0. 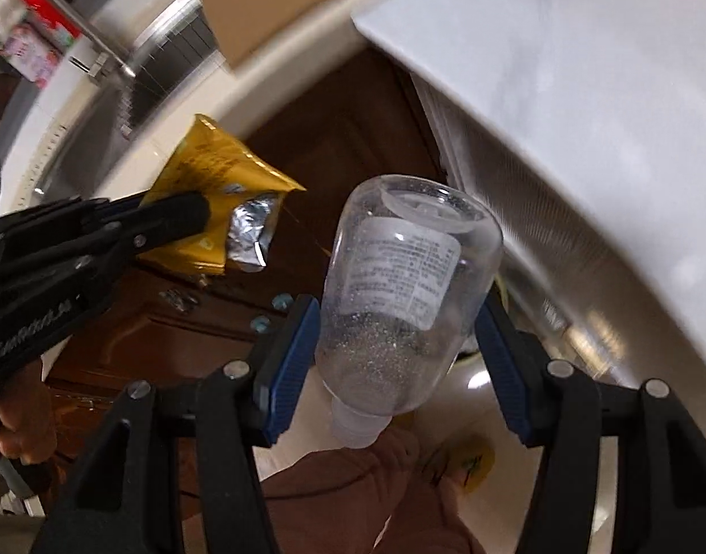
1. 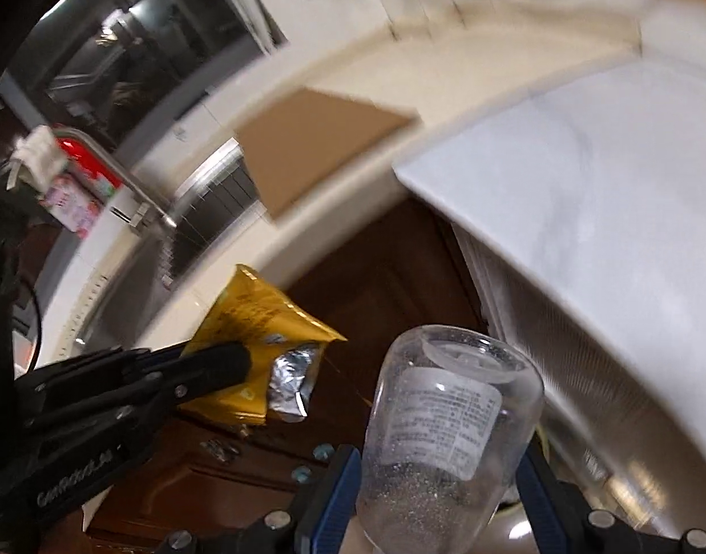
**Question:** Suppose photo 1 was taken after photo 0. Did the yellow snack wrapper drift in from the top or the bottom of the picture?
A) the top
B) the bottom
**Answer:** A

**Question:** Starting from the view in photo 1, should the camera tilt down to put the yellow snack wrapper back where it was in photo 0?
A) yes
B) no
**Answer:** A

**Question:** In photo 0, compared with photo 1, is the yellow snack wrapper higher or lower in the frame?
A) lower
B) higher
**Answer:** B

